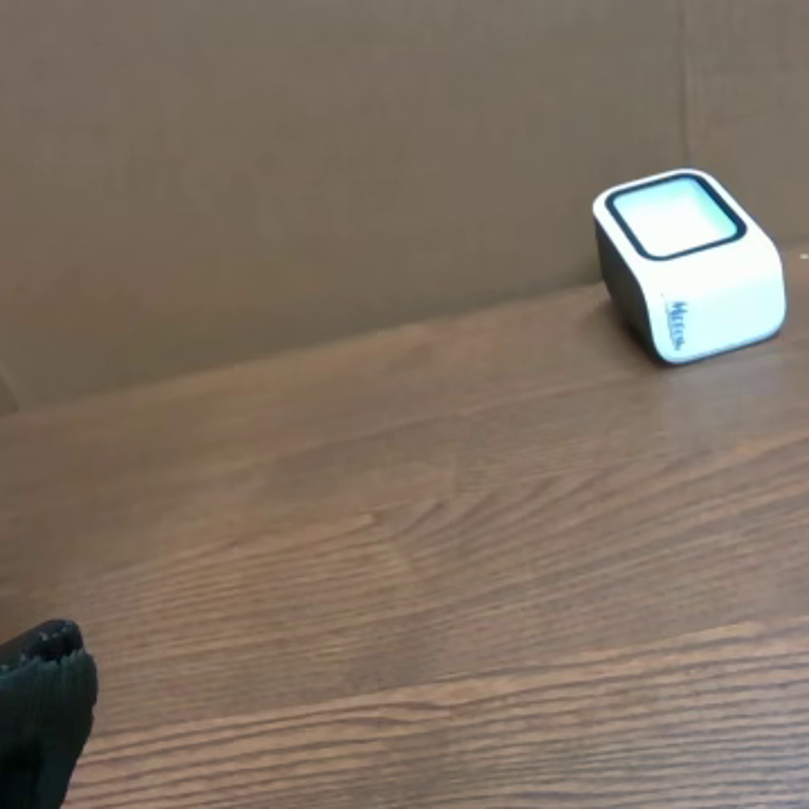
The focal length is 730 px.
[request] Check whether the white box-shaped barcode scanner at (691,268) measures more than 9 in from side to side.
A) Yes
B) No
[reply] B)
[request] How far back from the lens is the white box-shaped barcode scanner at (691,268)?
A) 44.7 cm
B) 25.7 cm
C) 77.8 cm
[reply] A)
